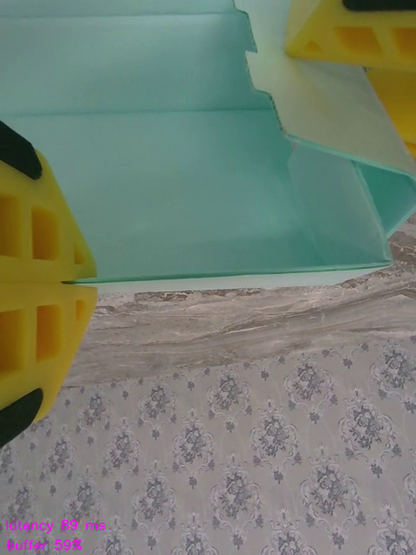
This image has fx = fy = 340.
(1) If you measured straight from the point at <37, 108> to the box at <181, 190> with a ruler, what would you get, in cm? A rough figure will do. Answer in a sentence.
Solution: The distance is about 8 cm.
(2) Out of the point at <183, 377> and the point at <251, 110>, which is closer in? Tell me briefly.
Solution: the point at <251, 110>
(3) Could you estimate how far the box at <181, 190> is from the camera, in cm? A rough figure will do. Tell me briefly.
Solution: 14 cm, roughly.
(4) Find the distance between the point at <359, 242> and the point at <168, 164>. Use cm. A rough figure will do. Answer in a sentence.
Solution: I get 8 cm.
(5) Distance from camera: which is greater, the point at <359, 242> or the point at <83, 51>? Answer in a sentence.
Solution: The point at <83, 51> is more distant.
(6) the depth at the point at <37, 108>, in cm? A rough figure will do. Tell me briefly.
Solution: Somewhere near 15 cm.
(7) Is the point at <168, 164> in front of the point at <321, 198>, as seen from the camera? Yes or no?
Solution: no
